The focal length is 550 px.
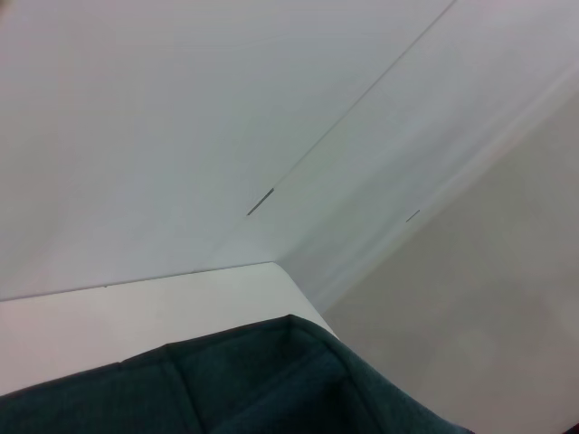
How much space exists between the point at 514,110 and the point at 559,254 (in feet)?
1.918

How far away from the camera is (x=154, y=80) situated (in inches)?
13.70

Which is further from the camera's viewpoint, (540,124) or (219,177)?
(540,124)

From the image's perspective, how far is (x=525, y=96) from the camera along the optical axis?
102.2 cm

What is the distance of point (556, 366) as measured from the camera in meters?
1.500

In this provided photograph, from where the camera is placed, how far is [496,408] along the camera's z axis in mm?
1565

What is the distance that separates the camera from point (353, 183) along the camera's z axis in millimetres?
783

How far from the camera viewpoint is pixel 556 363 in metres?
1.500

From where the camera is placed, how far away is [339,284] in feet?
4.816

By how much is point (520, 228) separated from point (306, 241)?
866 millimetres

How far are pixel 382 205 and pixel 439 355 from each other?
77.8cm

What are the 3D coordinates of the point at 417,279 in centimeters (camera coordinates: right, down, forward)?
(39.2, 17.7, 161.9)

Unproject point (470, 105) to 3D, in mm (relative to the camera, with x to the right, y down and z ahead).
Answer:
(281, -172, 833)

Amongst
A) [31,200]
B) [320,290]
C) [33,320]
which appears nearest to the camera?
[31,200]

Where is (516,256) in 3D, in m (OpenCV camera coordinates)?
(0.635, 0.100, 1.517)

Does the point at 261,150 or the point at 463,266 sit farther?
the point at 463,266

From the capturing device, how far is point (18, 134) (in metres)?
0.314

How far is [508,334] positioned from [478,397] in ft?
0.676

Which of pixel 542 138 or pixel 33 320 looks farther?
pixel 542 138

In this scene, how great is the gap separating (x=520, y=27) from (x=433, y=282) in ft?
3.338

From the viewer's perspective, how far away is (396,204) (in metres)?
1.093

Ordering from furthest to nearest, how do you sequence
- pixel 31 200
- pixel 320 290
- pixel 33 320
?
pixel 320 290, pixel 33 320, pixel 31 200

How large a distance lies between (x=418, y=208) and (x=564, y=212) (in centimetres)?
46.1
